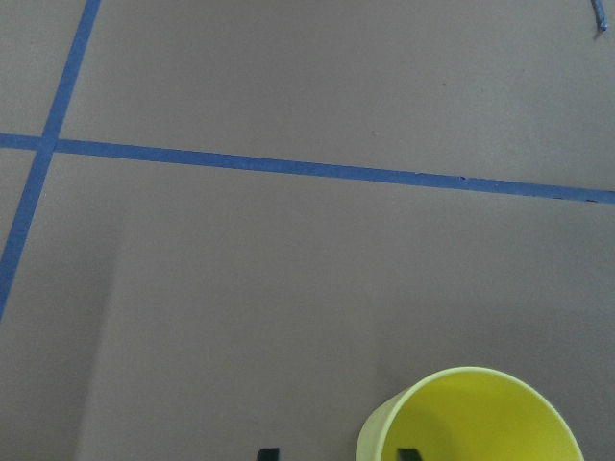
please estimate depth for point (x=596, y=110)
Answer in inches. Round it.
13 in
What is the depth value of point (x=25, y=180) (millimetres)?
263 mm
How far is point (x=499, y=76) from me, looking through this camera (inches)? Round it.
13 in
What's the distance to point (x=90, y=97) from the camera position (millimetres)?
290 mm
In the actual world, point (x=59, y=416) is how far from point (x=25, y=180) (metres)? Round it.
0.14 m
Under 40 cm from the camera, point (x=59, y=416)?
yep
